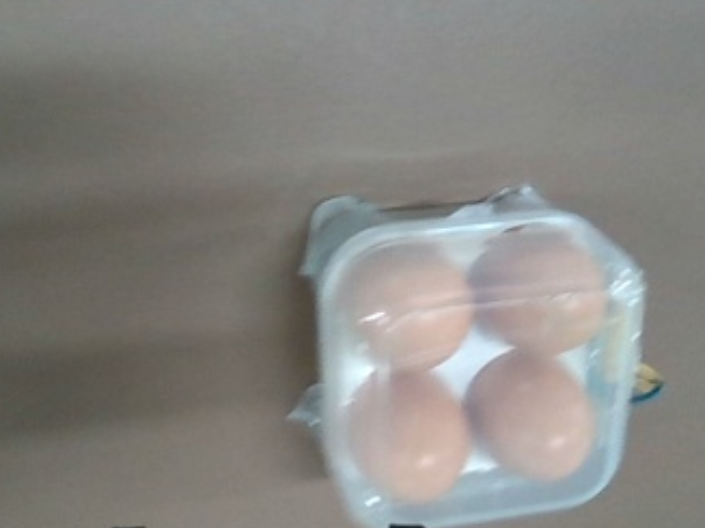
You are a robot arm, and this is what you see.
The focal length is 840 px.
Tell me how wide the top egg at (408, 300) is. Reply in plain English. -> The width of the top egg at (408, 300) is 3.6 cm.
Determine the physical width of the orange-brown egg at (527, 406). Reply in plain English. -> The real-world width of the orange-brown egg at (527, 406) is close to 4.5 cm.
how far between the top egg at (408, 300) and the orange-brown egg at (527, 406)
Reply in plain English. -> As the crow flies, the top egg at (408, 300) to the orange-brown egg at (527, 406) is 6.4 cm.
